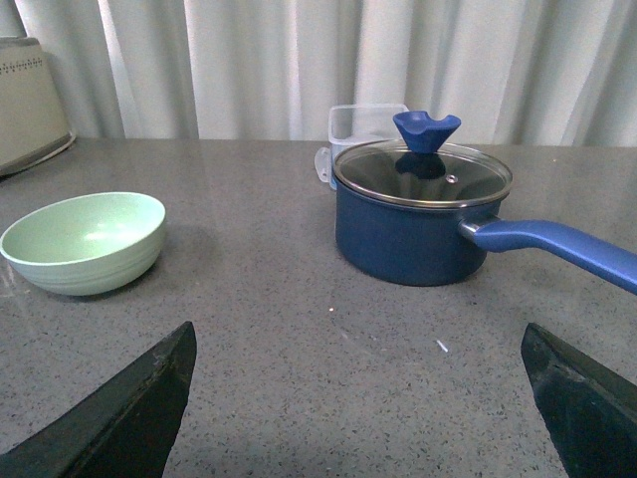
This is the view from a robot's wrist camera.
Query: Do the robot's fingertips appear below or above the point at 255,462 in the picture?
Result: above
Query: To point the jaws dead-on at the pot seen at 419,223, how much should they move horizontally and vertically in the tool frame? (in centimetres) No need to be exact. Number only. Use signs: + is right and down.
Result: (8, 8)
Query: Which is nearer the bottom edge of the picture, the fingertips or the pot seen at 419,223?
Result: the fingertips
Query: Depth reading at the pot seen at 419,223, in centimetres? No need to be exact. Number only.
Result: 33
